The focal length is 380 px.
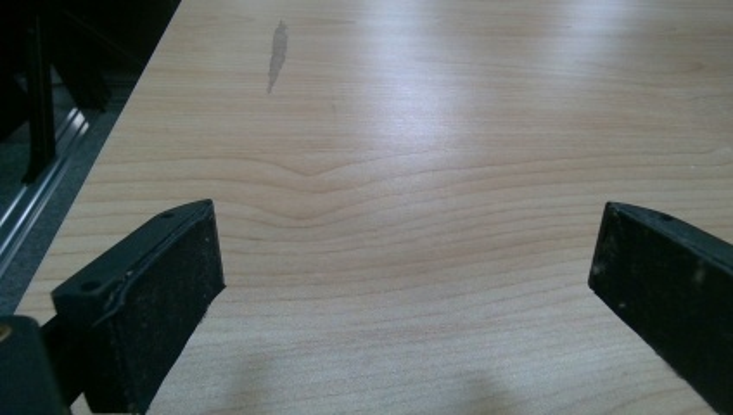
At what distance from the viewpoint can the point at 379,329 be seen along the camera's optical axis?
0.140 metres

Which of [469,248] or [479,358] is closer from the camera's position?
[479,358]

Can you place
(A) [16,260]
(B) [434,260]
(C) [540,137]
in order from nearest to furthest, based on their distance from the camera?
(B) [434,260]
(C) [540,137]
(A) [16,260]

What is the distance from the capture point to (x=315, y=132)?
21.2 cm

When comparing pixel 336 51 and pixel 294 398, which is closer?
pixel 294 398

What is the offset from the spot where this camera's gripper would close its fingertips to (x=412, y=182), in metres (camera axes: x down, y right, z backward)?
(-0.015, 0.013, -0.079)

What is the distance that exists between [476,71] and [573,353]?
0.198 meters

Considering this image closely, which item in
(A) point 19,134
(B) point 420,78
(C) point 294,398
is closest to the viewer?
(C) point 294,398

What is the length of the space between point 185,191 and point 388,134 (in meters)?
0.111

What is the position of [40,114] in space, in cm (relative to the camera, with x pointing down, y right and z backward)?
(-29.7, -104.3, -119.0)

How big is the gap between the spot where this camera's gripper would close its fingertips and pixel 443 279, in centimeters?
5.6

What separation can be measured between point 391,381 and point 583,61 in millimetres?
282

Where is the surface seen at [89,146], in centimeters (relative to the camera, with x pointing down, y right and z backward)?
(-22.3, -100.3, -134.3)

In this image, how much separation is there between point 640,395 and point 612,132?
0.521 ft

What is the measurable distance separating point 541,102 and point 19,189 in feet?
4.871

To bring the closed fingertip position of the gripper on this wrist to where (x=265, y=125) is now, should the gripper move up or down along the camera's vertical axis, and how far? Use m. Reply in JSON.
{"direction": "up", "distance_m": 0.049}

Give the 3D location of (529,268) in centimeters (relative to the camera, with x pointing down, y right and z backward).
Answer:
(2.6, 7.0, -16.0)

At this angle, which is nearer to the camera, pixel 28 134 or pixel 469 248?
pixel 469 248

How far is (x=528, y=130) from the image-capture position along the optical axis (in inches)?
8.82

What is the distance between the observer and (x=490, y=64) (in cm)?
27.4

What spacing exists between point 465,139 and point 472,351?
123 millimetres

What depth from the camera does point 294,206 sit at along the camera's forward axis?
0.176m

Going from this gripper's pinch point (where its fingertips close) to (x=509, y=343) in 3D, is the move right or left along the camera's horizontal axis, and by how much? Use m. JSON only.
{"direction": "right", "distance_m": 0.043}

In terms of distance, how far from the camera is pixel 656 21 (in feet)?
1.130

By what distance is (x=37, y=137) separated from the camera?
1.197 m

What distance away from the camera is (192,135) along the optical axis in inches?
8.05

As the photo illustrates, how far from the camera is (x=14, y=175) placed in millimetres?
1175
